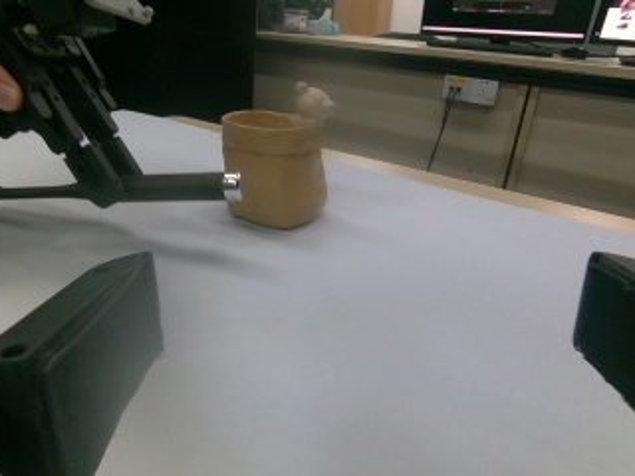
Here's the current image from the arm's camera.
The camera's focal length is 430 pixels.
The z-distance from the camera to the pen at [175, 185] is 11.0 inches.
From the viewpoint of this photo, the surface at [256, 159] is 12.5 inches away.
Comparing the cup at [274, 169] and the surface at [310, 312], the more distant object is the cup at [274, 169].
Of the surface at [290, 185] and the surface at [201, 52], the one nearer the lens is the surface at [290, 185].
